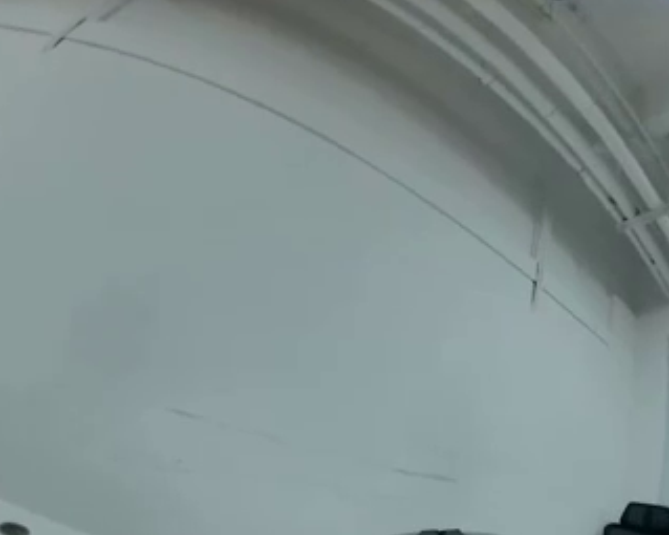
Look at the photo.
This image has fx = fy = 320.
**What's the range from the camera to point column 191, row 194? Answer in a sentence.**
Along the camera's viewing axis, point column 191, row 194 is 1104 millimetres out.

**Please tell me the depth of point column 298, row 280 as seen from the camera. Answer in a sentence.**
Point column 298, row 280 is at a depth of 1093 millimetres.

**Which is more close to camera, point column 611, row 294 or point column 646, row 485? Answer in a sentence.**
Depth-wise, of point column 611, row 294 and point column 646, row 485, the nearer is point column 646, row 485.

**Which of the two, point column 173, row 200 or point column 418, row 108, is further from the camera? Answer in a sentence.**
Seen from the camera, of point column 173, row 200 and point column 418, row 108 the further one is point column 418, row 108.

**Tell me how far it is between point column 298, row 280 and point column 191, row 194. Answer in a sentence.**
A string stretched from point column 298, row 280 to point column 191, row 194 would measure 455 millimetres.

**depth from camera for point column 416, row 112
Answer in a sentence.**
From the lens, point column 416, row 112 is about 1599 millimetres away.

